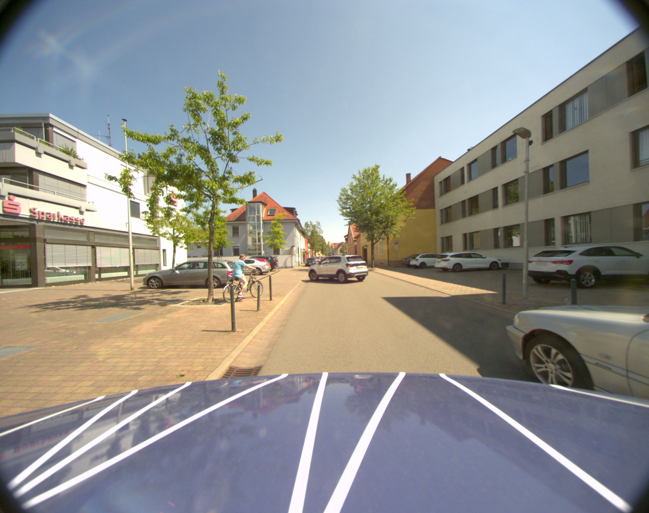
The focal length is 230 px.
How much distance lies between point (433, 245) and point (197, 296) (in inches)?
1039

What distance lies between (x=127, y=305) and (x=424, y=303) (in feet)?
33.9

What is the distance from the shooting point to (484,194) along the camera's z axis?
64.3 ft

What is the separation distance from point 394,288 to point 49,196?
1928 centimetres

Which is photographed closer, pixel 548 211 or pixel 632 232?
pixel 632 232

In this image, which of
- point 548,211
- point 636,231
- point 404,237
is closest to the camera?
point 636,231

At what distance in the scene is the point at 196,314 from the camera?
682cm

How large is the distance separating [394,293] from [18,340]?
1042cm

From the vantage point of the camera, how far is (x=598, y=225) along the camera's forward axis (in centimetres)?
1164

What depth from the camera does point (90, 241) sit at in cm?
1425

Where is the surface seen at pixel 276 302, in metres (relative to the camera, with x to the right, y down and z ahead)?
(-1.86, 1.61, 8.52)

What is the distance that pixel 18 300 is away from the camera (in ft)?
29.0

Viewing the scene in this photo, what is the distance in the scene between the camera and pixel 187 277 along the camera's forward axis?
36.8ft

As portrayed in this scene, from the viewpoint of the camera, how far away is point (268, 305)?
8.05 metres

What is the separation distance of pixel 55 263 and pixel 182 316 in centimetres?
1178

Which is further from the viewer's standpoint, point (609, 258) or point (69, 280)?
point (69, 280)

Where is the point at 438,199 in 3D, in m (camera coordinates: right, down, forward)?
(13.51, -7.14, 27.25)

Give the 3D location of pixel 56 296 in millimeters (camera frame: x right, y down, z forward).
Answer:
(-11655, 1609, 9868)

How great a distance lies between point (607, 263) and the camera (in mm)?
8205

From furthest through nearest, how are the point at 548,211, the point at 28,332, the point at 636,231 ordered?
1. the point at 548,211
2. the point at 636,231
3. the point at 28,332

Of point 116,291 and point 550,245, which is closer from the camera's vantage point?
point 116,291

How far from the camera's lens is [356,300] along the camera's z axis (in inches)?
327

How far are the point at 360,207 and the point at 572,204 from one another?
15.0 m
